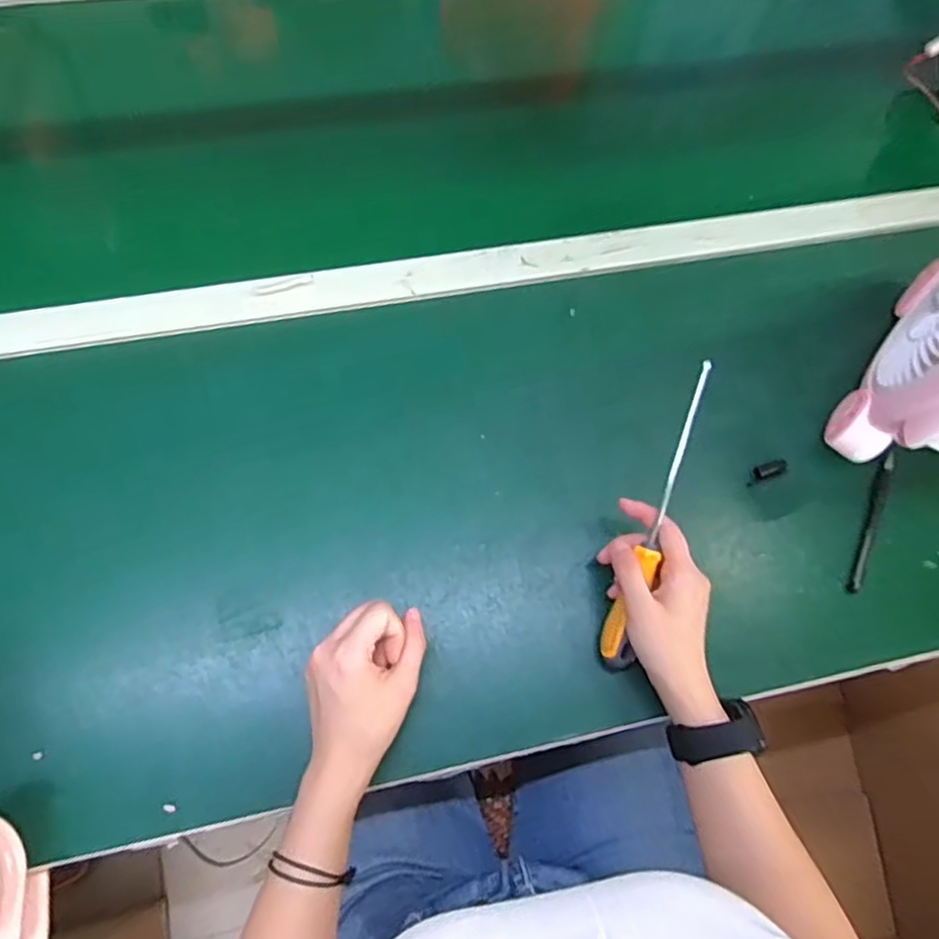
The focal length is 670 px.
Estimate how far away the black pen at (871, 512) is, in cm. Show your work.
Edge pixels: (889, 448), (853, 594)
Real size across the view ≈ 12.9 cm
Size in the image = √((889 - 853)² + (594 - 448)²) = 150 px
Distance from the camera = focal length × real size / size in the image = 670 × 12.9 / 150 = 57.6 cm
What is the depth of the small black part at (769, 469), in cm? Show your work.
Edge pixels: (751, 476), (787, 464)
Real size across the view ≈ 3.3 cm
Size in the image = √((787 - 751)² + (476 - 464)²) = 38 px
Distance from the camera = focal length × real size / size in the image = 670 × 3.3 / 38 = 58.2 cm
